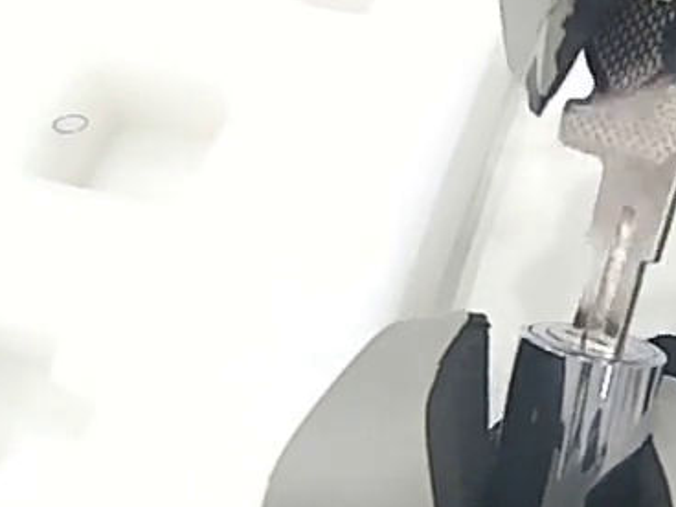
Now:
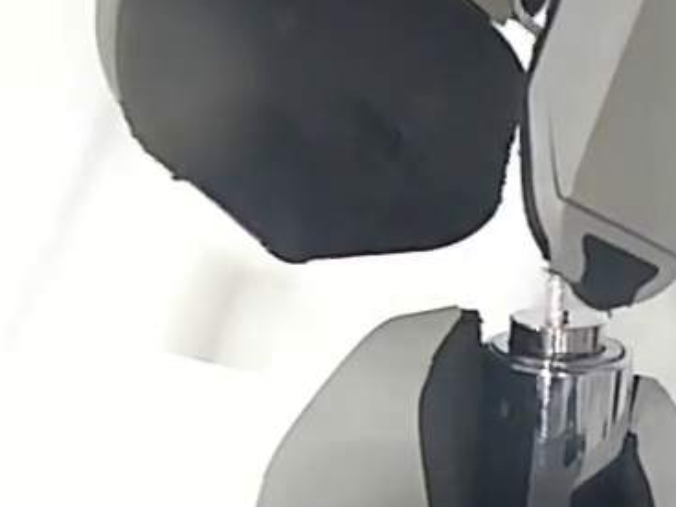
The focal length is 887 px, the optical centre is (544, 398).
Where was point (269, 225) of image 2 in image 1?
moved
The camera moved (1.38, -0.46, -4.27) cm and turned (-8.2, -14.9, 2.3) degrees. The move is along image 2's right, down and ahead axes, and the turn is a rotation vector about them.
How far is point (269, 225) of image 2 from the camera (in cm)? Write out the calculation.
Match in image 1: it moved, so can't triangulate
Depth ~ 11.4 cm
